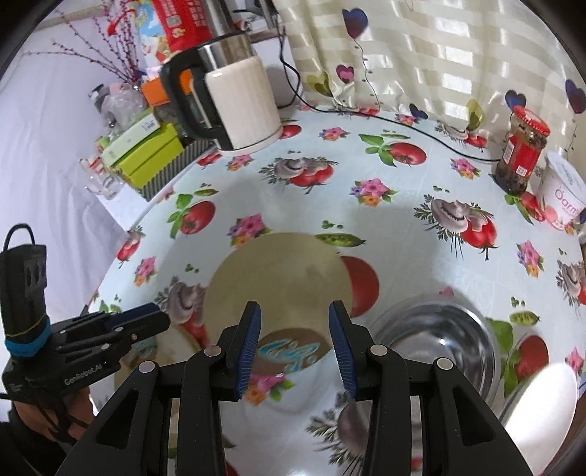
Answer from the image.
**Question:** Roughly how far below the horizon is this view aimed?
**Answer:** 52 degrees.

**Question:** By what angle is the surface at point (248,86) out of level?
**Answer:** 88 degrees.

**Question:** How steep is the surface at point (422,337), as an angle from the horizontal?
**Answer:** 61 degrees.

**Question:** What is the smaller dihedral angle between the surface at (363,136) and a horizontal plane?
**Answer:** 0 degrees.

